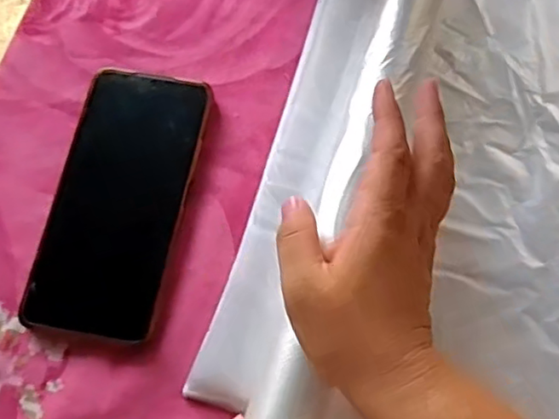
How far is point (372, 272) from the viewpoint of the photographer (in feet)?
0.860

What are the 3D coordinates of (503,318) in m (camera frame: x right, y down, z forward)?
(0.125, 0.060, 0.331)

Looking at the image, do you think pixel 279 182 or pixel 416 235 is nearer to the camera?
pixel 416 235

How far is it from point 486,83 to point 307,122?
11.3 centimetres

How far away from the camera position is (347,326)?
26.0 cm

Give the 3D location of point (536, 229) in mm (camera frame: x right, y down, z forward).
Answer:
(149, 12, 341)

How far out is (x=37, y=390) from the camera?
351 millimetres

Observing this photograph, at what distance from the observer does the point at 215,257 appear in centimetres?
35.7

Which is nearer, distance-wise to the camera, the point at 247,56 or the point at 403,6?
the point at 403,6

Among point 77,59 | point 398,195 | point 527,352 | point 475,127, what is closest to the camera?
point 398,195

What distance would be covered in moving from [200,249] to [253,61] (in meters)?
0.125

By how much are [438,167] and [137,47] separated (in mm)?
217

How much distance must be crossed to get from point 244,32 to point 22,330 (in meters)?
0.225

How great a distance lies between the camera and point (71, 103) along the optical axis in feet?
1.299

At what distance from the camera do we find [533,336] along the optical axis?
12.85 inches

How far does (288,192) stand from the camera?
357 millimetres

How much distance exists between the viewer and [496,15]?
1.227 feet

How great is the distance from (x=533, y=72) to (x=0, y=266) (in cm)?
34.0

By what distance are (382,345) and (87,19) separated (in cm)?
29.2

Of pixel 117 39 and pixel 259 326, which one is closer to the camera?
pixel 259 326

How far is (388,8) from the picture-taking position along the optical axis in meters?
0.352

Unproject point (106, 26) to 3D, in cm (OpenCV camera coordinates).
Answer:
(-11.2, -12.0, 40.7)

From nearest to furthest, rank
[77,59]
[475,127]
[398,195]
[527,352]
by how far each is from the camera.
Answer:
[398,195] < [527,352] < [475,127] < [77,59]
